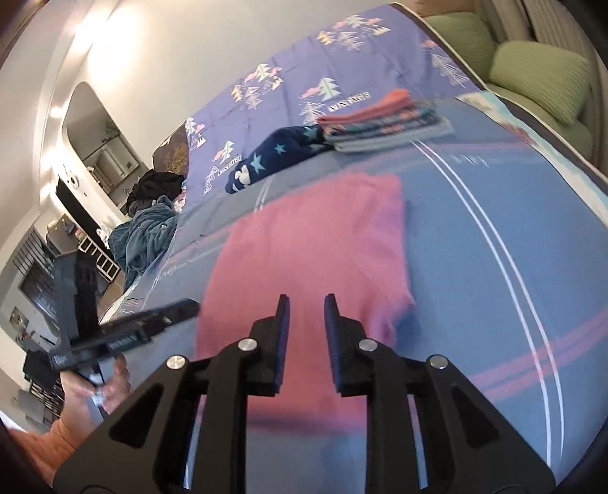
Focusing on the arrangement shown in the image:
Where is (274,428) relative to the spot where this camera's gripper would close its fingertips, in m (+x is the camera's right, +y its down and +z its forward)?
(-0.024, 0.107, 0.006)

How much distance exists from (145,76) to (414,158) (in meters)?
1.936

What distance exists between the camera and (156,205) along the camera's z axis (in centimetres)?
108.5

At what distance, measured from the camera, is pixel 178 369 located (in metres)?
0.062

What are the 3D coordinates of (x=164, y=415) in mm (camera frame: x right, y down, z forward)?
(-39, 49, 43)

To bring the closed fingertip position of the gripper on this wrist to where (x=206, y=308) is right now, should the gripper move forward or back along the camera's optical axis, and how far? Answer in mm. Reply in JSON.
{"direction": "forward", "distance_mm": 135}

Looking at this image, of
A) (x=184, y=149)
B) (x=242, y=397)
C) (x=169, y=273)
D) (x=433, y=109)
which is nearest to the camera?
(x=242, y=397)

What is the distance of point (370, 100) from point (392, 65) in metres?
0.242

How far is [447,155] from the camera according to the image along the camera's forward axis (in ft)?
0.946

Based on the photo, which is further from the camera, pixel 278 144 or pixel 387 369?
pixel 278 144

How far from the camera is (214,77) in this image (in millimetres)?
1139

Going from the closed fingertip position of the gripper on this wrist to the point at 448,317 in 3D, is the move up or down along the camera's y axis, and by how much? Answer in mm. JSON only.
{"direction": "down", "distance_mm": 20}

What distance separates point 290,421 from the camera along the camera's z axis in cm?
13.5

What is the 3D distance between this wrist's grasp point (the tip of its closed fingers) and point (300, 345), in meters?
0.072

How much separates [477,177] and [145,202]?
1.577 meters

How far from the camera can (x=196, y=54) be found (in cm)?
102.7

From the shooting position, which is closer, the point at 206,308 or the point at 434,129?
the point at 206,308

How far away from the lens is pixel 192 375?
0.065 metres

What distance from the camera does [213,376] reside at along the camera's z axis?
62 millimetres

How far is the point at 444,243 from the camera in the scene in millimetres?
190

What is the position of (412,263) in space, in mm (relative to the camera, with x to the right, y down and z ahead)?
(96, 20, 193)

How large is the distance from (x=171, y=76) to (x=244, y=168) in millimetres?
1296

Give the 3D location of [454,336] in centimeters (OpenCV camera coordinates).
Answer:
(10.7, 6.8, 13.2)

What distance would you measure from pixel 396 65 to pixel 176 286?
1.052 metres

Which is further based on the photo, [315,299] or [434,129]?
[434,129]

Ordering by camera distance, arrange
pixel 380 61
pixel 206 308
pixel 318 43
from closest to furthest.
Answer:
pixel 206 308, pixel 380 61, pixel 318 43

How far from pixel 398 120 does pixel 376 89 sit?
1.773 feet
